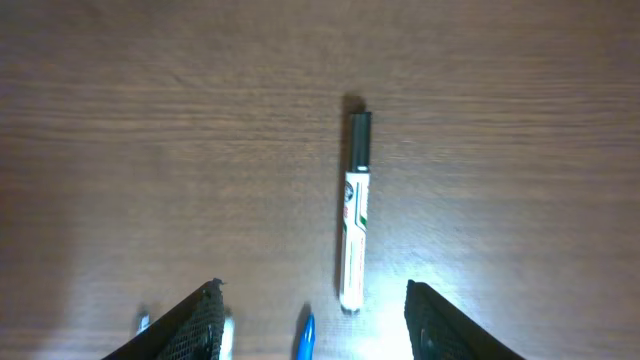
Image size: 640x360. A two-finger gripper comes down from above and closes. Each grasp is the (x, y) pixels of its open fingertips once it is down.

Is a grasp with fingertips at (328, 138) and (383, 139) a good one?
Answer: No

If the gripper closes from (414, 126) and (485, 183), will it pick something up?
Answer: No

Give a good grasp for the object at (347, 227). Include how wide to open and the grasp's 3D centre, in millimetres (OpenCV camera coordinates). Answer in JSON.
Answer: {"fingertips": [[326, 212], [379, 212]], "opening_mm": 36, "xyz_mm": [24, 23, 219]}

